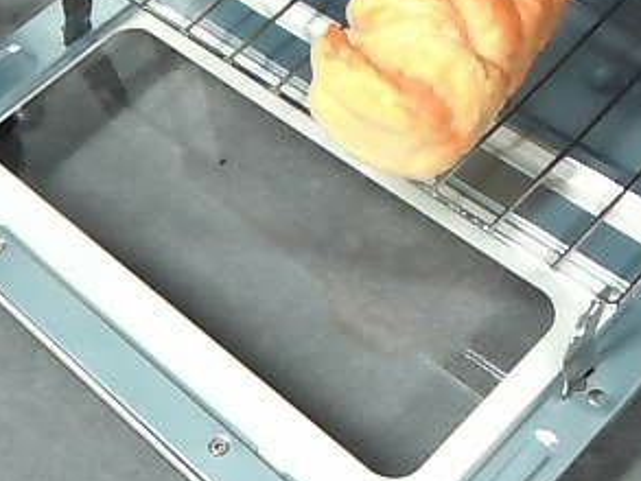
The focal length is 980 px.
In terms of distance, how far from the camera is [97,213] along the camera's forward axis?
42.2cm

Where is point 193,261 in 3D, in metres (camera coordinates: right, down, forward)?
(-0.052, 0.008, 0.405)

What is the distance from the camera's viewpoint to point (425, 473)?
0.308 metres

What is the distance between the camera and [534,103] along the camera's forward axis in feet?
1.379

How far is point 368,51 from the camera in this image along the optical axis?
30.6cm

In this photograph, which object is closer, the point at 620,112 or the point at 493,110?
the point at 493,110

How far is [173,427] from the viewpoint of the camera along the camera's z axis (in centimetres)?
31.9

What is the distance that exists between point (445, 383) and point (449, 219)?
0.061 meters

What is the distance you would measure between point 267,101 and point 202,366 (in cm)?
12.5

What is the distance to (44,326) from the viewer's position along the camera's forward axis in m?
0.340

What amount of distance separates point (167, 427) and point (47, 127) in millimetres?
189

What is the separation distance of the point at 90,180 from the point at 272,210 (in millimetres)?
84

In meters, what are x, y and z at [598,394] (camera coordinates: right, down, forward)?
(0.088, 0.049, 0.322)

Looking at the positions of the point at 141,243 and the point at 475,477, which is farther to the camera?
the point at 141,243

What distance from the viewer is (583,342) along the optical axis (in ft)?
1.068

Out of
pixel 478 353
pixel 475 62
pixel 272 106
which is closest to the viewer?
pixel 475 62

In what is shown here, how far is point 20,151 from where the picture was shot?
1.449 feet

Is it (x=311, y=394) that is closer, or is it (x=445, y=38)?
(x=445, y=38)

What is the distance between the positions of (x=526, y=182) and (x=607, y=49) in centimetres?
9.2

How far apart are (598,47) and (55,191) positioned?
0.780 ft

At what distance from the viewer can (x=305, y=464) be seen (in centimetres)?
31.1

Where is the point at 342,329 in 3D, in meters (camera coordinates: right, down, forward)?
(0.009, 0.034, 0.384)

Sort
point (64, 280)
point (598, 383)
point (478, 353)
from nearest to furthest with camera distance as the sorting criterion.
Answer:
point (598, 383), point (64, 280), point (478, 353)
